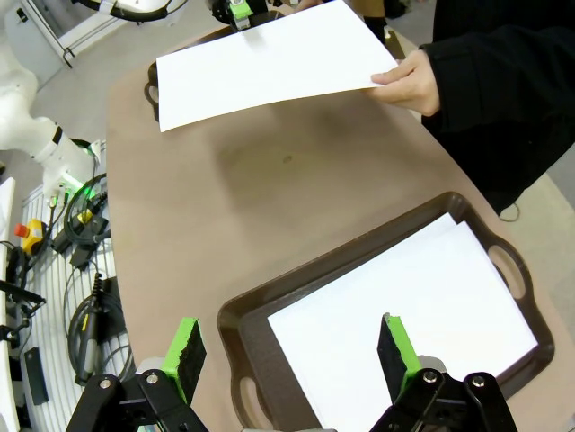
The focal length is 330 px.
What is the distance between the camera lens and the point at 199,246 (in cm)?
50.1

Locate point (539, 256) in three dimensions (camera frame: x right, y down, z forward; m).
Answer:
(1.143, 0.151, 1.162)

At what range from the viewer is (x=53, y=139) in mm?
671

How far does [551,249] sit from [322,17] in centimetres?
146.4

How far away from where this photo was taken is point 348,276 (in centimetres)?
42.7

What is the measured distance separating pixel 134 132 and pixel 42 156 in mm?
298

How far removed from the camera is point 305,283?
432 millimetres

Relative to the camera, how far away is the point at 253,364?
1.302 feet

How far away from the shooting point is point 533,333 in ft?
1.081

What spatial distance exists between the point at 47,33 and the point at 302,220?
4.139 m

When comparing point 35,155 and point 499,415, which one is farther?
point 35,155

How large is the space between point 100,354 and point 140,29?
3.556 meters

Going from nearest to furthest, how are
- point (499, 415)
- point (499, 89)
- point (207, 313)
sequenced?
point (499, 415), point (499, 89), point (207, 313)

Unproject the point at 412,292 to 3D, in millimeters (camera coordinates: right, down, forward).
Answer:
(163, 89, 399)

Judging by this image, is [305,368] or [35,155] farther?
[35,155]

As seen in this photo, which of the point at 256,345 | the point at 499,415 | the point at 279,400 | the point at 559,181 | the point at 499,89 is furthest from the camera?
the point at 559,181

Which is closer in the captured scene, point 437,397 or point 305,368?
point 437,397

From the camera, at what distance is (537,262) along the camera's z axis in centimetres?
115.3

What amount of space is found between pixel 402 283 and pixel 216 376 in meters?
0.281

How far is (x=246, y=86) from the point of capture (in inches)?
14.62

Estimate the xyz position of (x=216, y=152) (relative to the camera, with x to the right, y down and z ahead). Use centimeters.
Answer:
(-13.4, -13.2, 58.3)

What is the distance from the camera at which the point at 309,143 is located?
548mm

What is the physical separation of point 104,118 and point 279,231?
7.851 ft
